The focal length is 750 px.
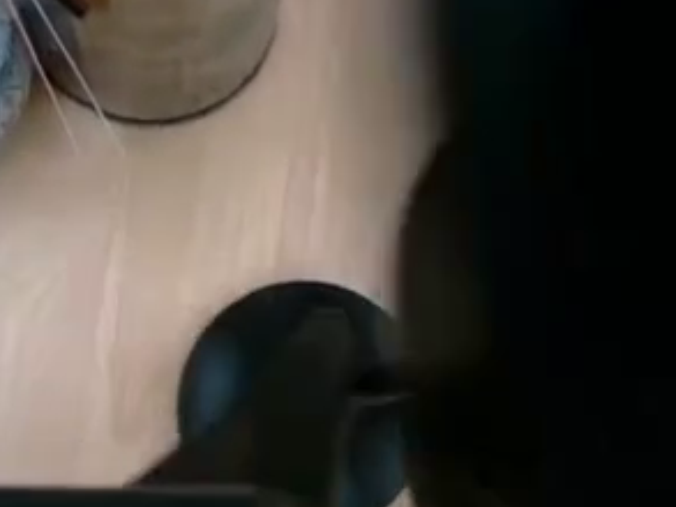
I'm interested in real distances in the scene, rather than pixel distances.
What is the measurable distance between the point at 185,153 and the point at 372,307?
7.4 centimetres

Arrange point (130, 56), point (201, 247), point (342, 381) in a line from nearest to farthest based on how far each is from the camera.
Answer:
point (342, 381) < point (130, 56) < point (201, 247)

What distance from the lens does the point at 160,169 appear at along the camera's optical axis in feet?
0.73

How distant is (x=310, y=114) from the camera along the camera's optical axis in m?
0.24

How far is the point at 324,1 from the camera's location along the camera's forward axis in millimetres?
245

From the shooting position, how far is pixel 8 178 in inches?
8.30

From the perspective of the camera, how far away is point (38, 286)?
20.9cm

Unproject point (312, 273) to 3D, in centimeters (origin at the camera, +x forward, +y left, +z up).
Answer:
(23.0, 0.8, -0.6)

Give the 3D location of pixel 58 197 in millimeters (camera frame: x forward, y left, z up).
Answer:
(214, 82, 17)

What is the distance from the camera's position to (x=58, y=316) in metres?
0.21

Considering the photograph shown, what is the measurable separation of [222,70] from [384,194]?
0.218 feet

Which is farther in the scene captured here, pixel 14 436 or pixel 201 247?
pixel 201 247

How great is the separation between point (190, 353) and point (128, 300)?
2.4cm

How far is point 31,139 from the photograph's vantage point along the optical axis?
0.703ft

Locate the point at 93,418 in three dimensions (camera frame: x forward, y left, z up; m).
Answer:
(0.207, 0.068, -0.046)

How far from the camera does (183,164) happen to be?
0.23 meters

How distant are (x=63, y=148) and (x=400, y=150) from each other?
10.5 centimetres

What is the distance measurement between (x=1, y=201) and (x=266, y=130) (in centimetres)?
8.2

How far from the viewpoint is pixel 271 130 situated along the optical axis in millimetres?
233

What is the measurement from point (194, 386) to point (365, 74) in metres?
0.11

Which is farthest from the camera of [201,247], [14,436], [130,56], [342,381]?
[201,247]

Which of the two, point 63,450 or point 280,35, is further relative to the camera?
point 280,35

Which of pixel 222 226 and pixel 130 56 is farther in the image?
pixel 222 226
